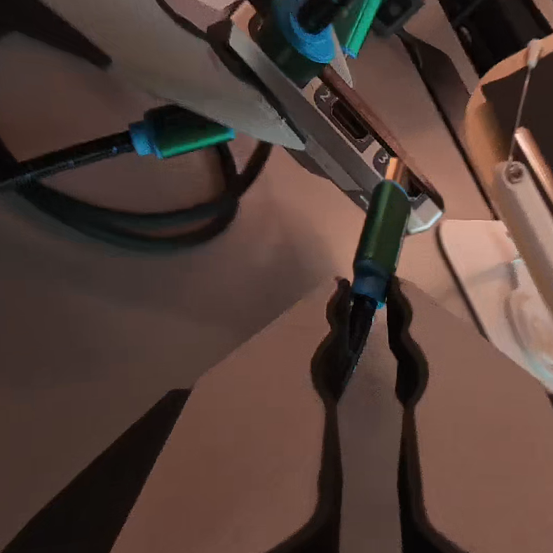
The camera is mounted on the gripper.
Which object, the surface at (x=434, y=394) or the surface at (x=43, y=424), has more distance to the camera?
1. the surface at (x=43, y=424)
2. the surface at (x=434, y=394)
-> 1
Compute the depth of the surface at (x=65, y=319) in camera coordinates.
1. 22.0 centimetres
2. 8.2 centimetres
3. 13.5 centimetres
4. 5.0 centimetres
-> 1
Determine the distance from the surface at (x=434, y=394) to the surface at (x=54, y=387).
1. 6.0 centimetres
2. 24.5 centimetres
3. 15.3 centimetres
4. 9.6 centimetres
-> 3
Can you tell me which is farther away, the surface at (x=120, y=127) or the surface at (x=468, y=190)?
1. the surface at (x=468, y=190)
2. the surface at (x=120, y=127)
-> 1
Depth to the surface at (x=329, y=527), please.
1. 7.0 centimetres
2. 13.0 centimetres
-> 1
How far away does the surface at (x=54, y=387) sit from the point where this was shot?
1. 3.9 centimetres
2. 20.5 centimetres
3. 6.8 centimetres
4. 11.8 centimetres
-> 2
